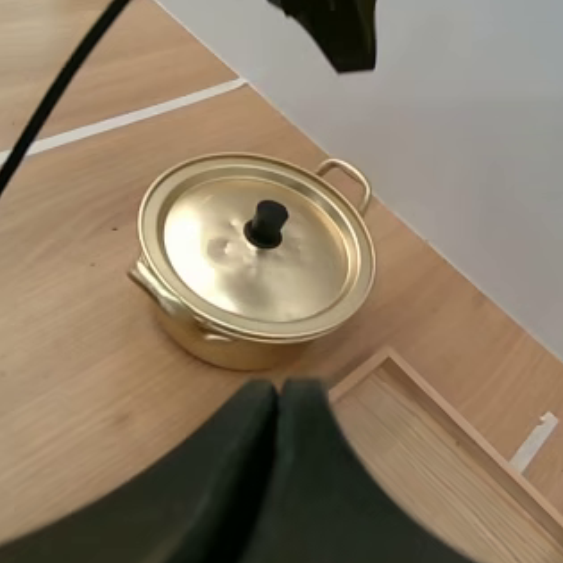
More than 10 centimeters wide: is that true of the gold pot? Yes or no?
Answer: Yes.
